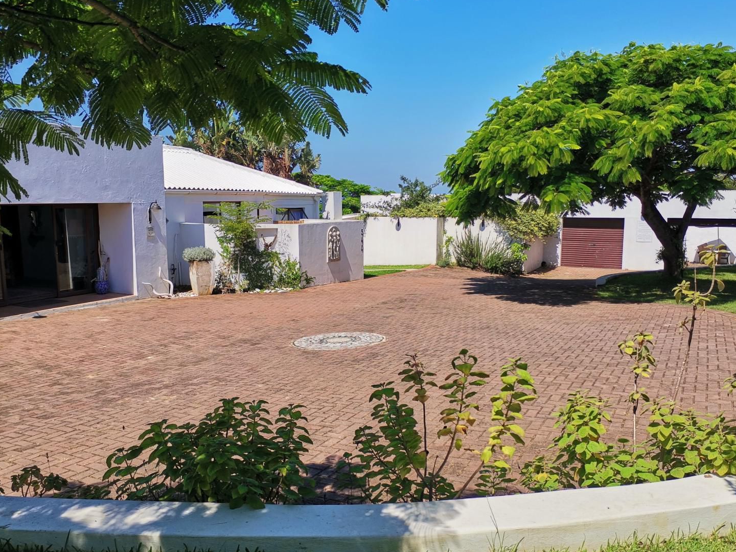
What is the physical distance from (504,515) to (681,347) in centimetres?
812

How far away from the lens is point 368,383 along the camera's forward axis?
791 cm

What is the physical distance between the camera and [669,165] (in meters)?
15.4

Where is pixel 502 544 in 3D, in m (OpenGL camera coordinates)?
(0.67, -1.33, -2.92)

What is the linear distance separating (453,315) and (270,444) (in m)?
10.8

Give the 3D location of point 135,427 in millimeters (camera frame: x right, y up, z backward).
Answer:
(-2493, -1626, -6292)

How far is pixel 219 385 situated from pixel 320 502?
12.7 ft

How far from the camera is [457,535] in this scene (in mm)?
2890

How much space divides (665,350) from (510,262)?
544 inches

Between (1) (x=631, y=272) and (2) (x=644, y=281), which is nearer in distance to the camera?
(2) (x=644, y=281)

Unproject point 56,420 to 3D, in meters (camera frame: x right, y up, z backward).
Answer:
(-3.49, -1.62, -6.58)

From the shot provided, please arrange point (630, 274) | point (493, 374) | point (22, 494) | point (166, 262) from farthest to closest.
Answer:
point (630, 274) > point (166, 262) > point (493, 374) > point (22, 494)

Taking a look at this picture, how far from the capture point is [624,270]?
2638 centimetres

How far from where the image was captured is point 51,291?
52.2ft

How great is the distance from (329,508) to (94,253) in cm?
1530

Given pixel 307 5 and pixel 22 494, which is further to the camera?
pixel 22 494

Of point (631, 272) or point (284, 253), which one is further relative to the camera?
point (631, 272)

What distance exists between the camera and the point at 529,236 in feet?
79.1

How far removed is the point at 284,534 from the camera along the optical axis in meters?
2.86

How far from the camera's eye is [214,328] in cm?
1225

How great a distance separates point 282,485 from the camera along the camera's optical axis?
3.24 meters

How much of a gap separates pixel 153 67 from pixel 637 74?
1576 cm

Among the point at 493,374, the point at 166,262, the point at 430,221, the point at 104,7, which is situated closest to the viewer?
the point at 104,7
